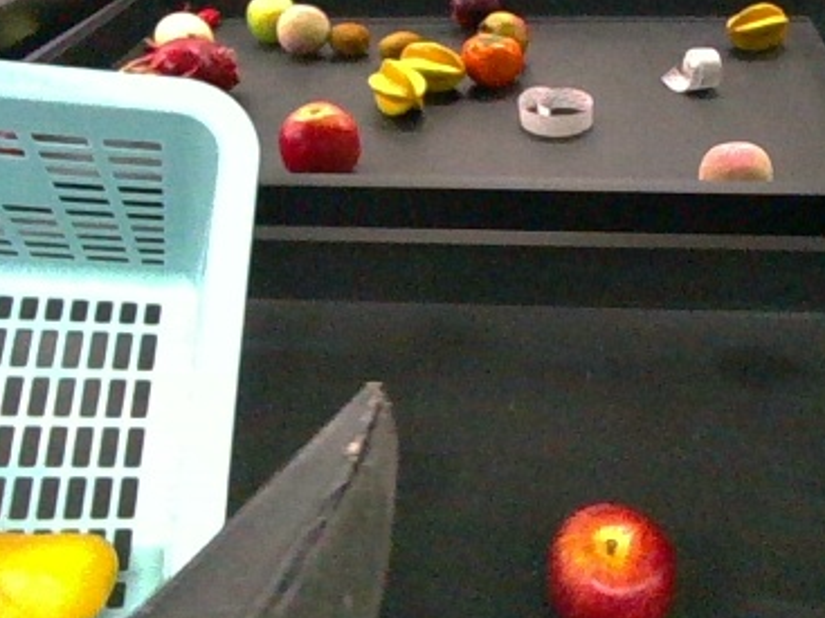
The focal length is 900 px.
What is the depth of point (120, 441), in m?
0.489
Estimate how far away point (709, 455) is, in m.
0.681
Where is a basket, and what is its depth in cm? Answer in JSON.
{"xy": [19, 306], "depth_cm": 50.2}
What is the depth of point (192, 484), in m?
0.342
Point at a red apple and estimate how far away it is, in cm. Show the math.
Location: (612, 571)
Edge pixels: (549, 575), (675, 575)
Size in the image = 675 - 549 = 126 px
Physical size: about 7.6 cm
Distance = focal length * physical size / size in the image = 900 * 7.6 / 126 = 54.3 cm
